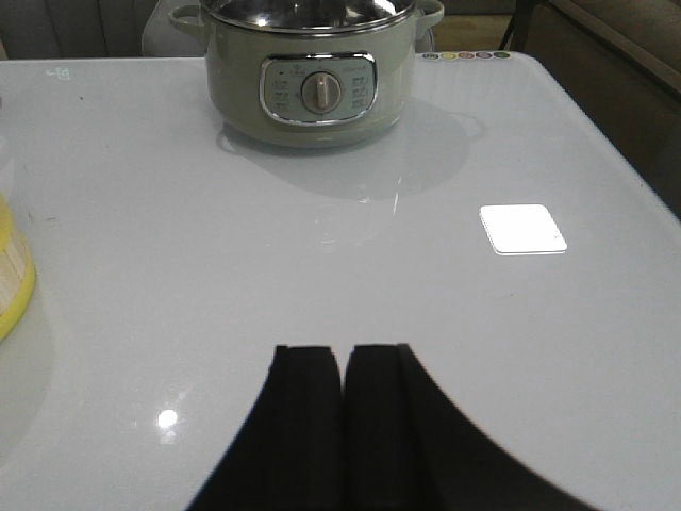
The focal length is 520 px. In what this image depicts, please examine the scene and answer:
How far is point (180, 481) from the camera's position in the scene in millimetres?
321

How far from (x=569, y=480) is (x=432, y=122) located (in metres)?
0.463

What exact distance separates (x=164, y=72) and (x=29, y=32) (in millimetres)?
805

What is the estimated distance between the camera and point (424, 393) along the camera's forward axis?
95 millimetres

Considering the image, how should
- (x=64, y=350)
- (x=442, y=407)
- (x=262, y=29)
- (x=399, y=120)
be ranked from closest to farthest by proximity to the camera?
(x=442, y=407) < (x=64, y=350) < (x=262, y=29) < (x=399, y=120)

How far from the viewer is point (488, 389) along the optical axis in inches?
14.66

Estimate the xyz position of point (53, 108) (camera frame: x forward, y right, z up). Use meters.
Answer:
(0.696, -0.373, 0.178)

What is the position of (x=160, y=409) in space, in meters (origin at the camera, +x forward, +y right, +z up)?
(0.358, -0.120, -0.113)

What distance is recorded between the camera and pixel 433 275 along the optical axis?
45.6 cm

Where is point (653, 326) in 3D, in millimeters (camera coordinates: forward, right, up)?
(420, 252, -66)

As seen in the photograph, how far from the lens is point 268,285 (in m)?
0.442

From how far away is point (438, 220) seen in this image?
1.697ft

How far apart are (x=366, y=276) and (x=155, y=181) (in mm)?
267

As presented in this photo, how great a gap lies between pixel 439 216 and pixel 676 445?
0.874ft

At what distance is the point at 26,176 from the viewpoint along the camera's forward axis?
1.880 feet

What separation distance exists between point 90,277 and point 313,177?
24.4 cm

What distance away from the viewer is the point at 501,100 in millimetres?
727

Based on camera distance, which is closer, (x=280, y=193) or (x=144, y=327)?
(x=144, y=327)

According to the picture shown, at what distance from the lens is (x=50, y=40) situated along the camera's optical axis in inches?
54.27

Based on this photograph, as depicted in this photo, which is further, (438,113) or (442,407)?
(438,113)

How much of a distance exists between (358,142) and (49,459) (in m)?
0.450

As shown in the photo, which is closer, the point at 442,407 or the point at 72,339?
the point at 442,407

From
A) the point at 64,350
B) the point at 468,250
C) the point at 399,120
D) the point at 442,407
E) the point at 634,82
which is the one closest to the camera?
the point at 442,407
